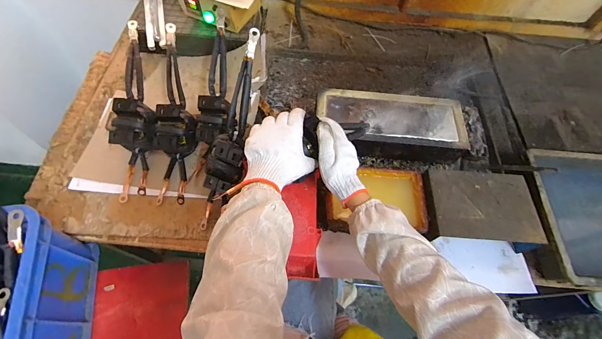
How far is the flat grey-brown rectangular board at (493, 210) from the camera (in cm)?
56.9
